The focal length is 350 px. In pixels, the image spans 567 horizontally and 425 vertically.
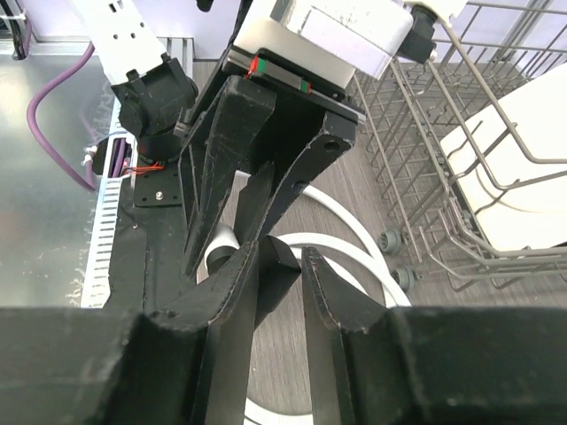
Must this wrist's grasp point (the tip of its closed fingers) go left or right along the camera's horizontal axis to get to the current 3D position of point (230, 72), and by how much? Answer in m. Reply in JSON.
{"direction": "left", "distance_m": 0.022}

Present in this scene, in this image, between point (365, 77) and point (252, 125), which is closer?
point (252, 125)

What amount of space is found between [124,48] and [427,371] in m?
0.429

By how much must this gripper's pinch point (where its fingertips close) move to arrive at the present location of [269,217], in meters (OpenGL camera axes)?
(-0.006, 0.015, -0.051)

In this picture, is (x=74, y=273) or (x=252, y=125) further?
(x=74, y=273)

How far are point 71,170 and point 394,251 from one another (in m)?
0.381

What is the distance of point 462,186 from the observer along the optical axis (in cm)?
48.8

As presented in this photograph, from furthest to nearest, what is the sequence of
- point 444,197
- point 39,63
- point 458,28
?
point 458,28 → point 39,63 → point 444,197

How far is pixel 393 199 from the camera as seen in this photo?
20.36 inches

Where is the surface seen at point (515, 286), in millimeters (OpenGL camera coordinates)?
(308, -99, -459)

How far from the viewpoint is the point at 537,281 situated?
46.6cm

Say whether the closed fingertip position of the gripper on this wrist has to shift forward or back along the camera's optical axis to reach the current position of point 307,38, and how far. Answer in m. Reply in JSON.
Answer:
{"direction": "back", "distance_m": 0.037}

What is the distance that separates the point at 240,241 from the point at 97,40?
0.304m

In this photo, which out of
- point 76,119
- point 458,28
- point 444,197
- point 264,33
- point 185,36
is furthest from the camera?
point 458,28

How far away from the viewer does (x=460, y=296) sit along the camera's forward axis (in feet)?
1.455

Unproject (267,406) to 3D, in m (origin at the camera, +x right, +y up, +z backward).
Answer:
(-0.017, -0.199, -0.352)

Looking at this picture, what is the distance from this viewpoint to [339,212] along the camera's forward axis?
0.487 m

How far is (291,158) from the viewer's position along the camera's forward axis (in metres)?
0.186

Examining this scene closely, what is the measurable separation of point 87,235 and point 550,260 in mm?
514

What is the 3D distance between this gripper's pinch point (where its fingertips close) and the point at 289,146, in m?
0.071

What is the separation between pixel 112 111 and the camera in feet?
1.828

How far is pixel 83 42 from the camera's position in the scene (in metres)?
0.643

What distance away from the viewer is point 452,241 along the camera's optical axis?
1.067 feet

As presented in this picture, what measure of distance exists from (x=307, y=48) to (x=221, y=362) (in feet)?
0.447

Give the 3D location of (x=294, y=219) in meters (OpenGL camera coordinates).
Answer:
(0.014, -0.010, -0.481)

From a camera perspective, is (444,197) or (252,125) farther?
(444,197)

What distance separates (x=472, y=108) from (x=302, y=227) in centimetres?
44.5
